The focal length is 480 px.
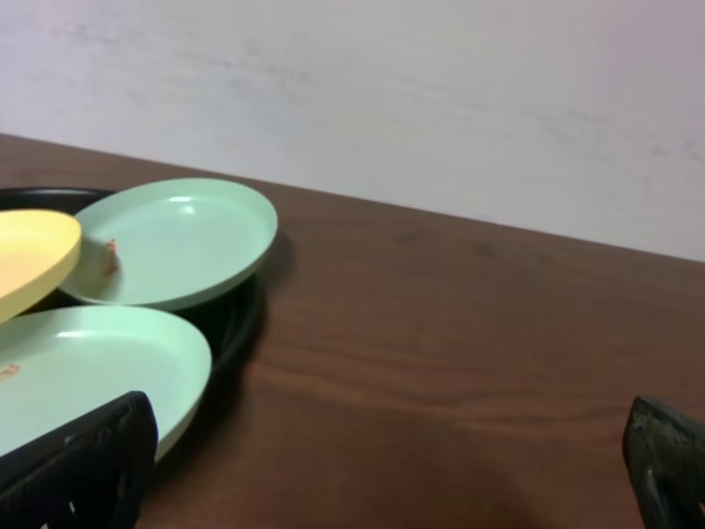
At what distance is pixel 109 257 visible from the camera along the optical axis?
0.417 meters

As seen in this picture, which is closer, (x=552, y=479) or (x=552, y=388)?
(x=552, y=479)

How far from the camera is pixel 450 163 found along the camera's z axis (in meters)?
0.558

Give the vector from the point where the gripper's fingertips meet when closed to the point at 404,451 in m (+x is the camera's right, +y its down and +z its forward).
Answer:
(0.026, 0.079, 0.192)

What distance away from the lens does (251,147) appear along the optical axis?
2.013 ft

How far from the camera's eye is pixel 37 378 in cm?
30.7

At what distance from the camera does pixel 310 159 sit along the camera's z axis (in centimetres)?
60.0

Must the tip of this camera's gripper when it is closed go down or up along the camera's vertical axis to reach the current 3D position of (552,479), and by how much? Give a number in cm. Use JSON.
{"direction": "down", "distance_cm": 9.5}

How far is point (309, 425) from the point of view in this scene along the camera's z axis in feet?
0.978

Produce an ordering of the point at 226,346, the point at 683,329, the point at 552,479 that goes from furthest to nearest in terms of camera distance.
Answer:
the point at 683,329, the point at 226,346, the point at 552,479

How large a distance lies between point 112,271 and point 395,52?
1.173 feet

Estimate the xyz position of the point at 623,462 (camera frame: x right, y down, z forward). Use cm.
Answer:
(17.5, 12.7, 29.4)

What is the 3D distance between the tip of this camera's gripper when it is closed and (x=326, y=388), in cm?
23.7

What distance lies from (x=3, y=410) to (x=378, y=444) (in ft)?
0.714

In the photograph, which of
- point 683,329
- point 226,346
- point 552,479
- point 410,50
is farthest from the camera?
point 410,50

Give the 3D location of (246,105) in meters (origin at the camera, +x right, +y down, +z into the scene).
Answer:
(-0.128, -0.194, 0.588)

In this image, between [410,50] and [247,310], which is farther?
[410,50]

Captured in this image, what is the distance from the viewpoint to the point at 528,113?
0.509 metres

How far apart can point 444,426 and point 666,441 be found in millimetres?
240

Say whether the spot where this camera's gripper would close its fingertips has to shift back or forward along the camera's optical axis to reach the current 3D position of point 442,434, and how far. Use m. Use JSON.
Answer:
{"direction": "forward", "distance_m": 0.207}

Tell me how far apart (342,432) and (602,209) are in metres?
0.419

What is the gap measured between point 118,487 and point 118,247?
15.08 inches

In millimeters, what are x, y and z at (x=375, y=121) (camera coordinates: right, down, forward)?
(28, -168, 557)

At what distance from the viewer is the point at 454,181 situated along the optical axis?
1.861ft

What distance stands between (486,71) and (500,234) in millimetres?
184

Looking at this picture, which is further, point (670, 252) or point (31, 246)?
point (670, 252)

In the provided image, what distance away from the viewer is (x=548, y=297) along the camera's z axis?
0.452 m
